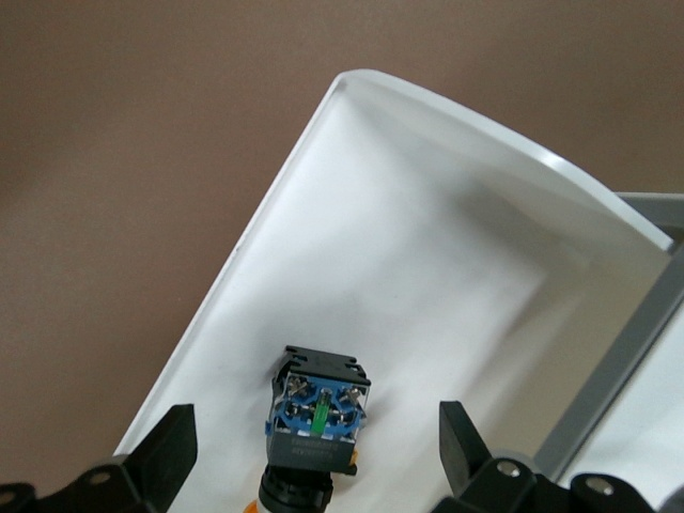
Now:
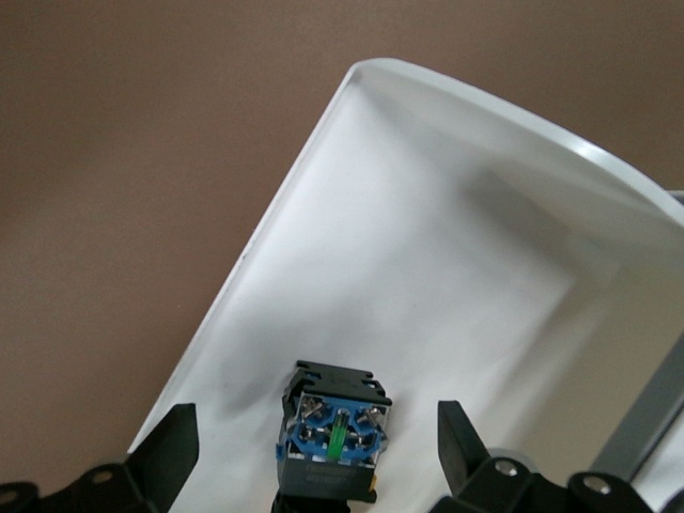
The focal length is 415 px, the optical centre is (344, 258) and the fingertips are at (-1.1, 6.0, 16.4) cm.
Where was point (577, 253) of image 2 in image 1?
[554, 253]
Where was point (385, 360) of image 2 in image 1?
[368, 347]
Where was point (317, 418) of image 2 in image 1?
[302, 396]
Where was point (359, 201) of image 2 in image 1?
[347, 201]
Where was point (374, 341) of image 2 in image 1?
[359, 330]
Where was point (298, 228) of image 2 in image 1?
[288, 223]
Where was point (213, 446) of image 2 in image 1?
[207, 422]
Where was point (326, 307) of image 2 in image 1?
[315, 297]
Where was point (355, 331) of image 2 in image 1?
[341, 320]
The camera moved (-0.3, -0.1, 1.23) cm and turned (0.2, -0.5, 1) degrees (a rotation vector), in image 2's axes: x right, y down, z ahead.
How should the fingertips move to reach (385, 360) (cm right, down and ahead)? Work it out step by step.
Same point in image 1: (368, 347)
Lens distortion: small, but the shift is too small to rely on once the turn is undone
Estimated depth ~ 17.9 cm
Right of the camera = (x - centre x) * depth / focal length = (385 - 344) * 17.9 / 415 = 1.8 cm
Down from the camera = (y - centre y) * depth / focal length = (360 - 258) * 17.9 / 415 = 4.4 cm
From the fingertips = (right, down, depth) - fingertips = (1.8, 4.4, 17.9) - (-1.1, 6.0, 16.4) = (2.9, -1.6, 1.5) cm
Between the fingers? no
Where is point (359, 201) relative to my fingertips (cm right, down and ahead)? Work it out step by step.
Same point in image 1: (347, 201)
Lens distortion: small
With the camera's turn undone = (347, 201) rotated by (-0.2, 0.5, -1) degrees = (350, 202)
Disparity in x = 350 - 359 = -9 px, too small to triangulate
Estimated depth ~ 15.8 cm
Right of the camera = (x - centre x) * depth / focal length = (359 - 344) * 15.8 / 415 = 0.6 cm
Down from the camera = (y - centre y) * depth / focal length = (201 - 258) * 15.8 / 415 = -2.2 cm
From the fingertips = (right, down, depth) - fingertips = (0.6, -2.2, 15.8) - (-1.1, 6.0, 16.4) = (1.7, -8.2, -0.6) cm
Between the fingers? no
